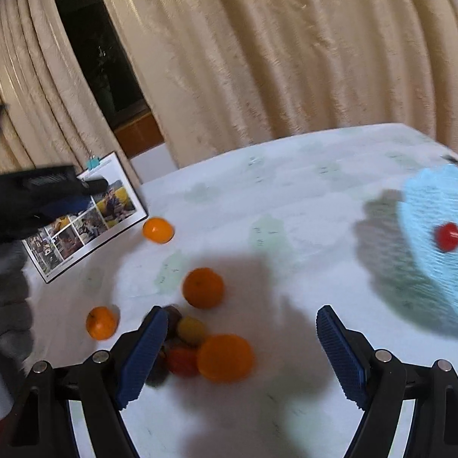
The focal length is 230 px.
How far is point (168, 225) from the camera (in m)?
0.323
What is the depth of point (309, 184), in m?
0.315
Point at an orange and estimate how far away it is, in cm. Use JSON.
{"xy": [203, 288], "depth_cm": 20.2}
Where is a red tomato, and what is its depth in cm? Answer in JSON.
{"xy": [182, 363], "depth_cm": 16.3}
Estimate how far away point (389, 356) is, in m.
0.066
